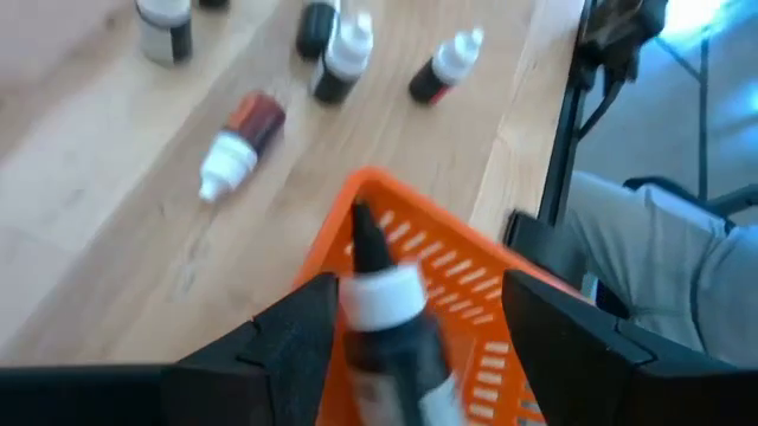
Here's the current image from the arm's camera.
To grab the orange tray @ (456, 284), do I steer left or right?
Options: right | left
right
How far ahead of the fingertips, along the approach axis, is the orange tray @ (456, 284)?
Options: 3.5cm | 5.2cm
3.5cm
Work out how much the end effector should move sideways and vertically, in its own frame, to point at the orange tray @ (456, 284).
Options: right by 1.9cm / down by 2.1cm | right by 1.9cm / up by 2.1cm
right by 1.9cm / down by 2.1cm
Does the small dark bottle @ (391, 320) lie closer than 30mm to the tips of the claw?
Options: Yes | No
Yes
